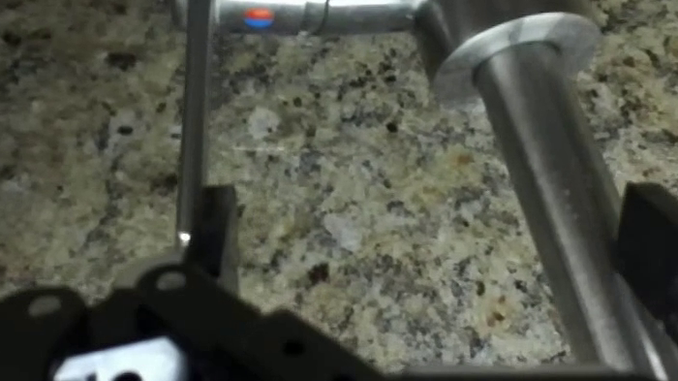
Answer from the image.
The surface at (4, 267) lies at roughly 20cm from the camera.
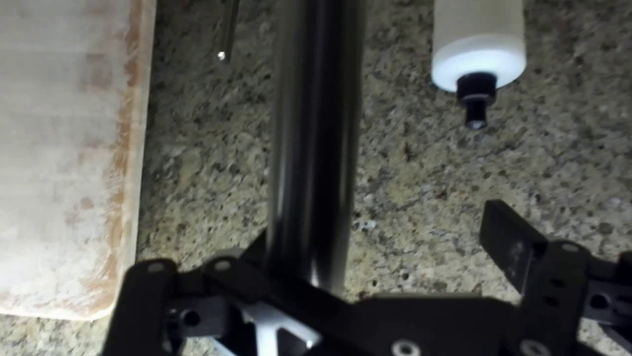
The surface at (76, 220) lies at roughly 29cm from the camera.
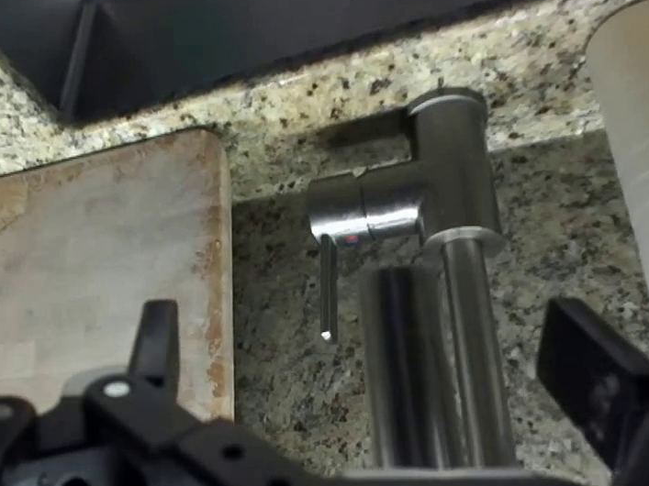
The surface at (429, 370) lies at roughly 19cm from the camera.
